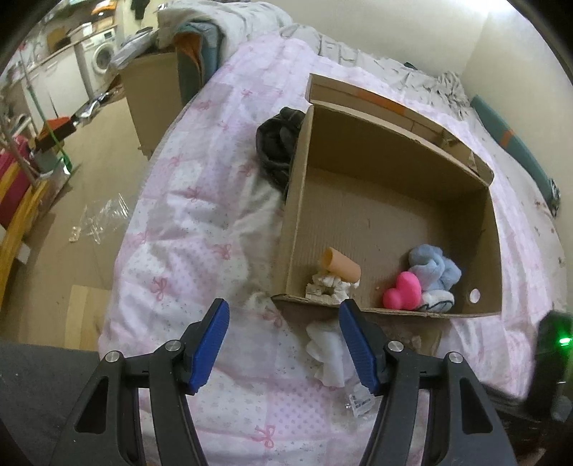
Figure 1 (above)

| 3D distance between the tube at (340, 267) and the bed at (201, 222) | 16.8 cm. |
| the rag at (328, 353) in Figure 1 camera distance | 17.8 cm. |
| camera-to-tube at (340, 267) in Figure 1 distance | 20.9 cm. |
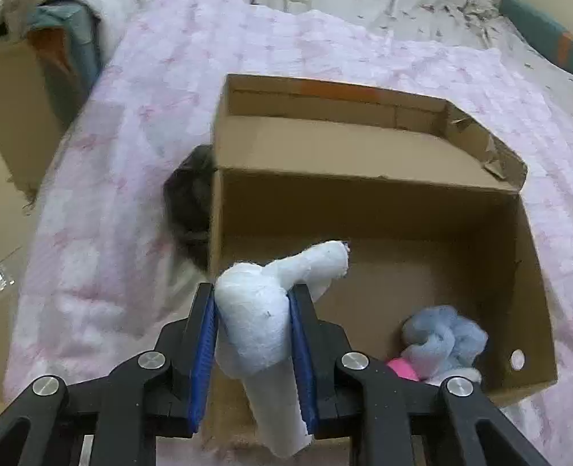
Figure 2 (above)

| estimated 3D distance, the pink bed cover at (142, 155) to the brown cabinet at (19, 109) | 54.3 cm. |
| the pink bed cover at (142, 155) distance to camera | 40.1 cm. |
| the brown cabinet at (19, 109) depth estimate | 62.5 cm. |
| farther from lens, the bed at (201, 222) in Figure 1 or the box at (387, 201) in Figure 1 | The box. |
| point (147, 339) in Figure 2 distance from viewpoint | 29.5 cm. |
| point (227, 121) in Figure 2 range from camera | 36.1 cm. |
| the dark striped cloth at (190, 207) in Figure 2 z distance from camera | 34.2 cm. |
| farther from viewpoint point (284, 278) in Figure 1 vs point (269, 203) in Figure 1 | Point (269, 203) in Figure 1. |
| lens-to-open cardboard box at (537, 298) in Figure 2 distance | 25.6 cm. |
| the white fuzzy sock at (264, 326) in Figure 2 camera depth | 10.6 cm. |
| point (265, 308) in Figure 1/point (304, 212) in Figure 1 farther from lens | Point (304, 212) in Figure 1. |
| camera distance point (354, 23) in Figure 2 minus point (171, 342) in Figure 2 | 73.7 cm. |
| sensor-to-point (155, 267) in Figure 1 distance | 21.6 cm. |
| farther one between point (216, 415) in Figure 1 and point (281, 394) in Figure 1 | Point (281, 394) in Figure 1. |
